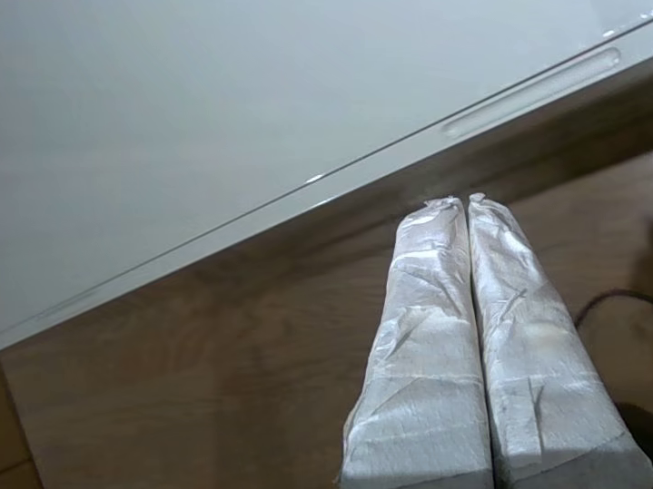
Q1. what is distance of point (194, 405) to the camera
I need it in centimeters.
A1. It's about 160.8 centimeters away.

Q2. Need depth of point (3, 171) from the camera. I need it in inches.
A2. It's roughly 31.4 inches from the lens.

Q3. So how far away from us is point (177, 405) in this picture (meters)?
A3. 1.655 meters or so.

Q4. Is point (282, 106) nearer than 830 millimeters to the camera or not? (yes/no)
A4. Yes.

